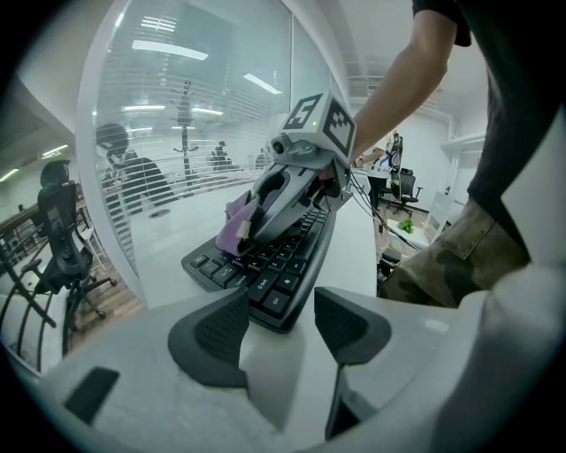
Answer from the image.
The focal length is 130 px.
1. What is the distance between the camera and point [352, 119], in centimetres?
around 13.0cm
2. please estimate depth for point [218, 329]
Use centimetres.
around 5.6cm
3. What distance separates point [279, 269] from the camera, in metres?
around 0.139m
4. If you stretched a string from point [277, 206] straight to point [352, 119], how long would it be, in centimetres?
around 14.7cm
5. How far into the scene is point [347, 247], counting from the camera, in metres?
around 0.224m
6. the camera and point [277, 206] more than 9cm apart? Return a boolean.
true
